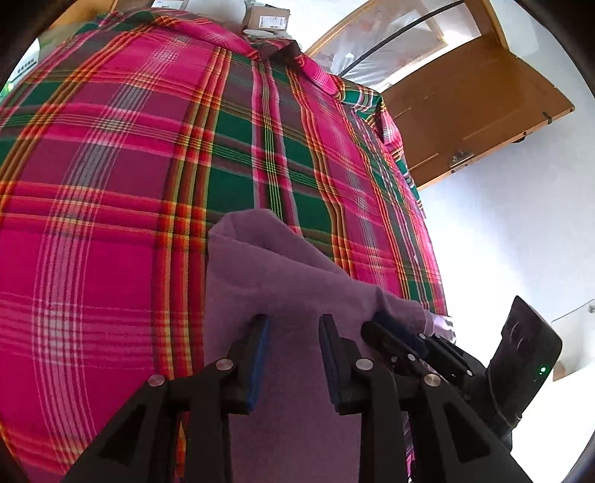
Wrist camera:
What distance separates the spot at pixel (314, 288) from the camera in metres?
0.142 m.

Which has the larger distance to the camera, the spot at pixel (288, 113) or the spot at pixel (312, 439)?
The spot at pixel (288, 113).

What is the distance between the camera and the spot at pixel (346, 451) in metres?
0.120 m.

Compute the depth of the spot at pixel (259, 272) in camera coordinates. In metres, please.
0.124 m.

